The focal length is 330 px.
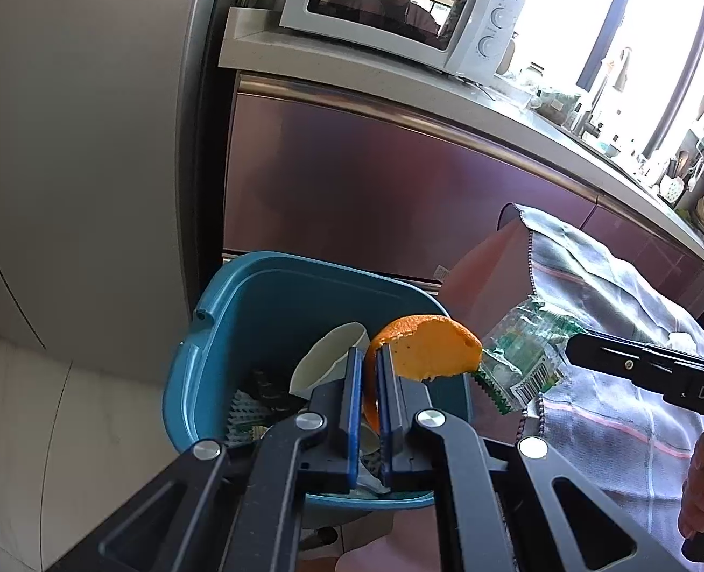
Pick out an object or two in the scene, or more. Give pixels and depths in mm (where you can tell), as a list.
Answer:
- wrapper [521,359]: 157 mm
- blue trash bin [233,321]: 260 mm
- white paper cup [328,359]
- orange peel [427,348]: 138 mm
- steel fridge [67,111]

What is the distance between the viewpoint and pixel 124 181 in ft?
1.152

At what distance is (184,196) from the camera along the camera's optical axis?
0.417 meters

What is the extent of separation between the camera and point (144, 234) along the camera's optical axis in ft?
1.372

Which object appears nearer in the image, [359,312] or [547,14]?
[359,312]

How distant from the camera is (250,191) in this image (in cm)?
49.3

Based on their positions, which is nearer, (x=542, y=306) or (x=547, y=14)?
(x=542, y=306)

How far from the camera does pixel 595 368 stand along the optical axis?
143mm

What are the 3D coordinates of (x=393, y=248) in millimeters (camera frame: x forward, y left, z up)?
(603, -77, 69)

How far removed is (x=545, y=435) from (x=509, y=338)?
0.064m

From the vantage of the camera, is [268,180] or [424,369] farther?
[268,180]

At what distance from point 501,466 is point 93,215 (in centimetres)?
54.7

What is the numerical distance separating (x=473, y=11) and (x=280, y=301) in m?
0.591

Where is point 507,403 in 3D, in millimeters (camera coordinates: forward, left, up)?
(148, -79, -61)

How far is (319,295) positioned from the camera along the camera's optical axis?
29.5 cm

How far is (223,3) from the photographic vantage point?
28.4 centimetres

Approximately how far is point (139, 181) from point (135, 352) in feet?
1.480

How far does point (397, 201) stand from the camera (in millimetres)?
529
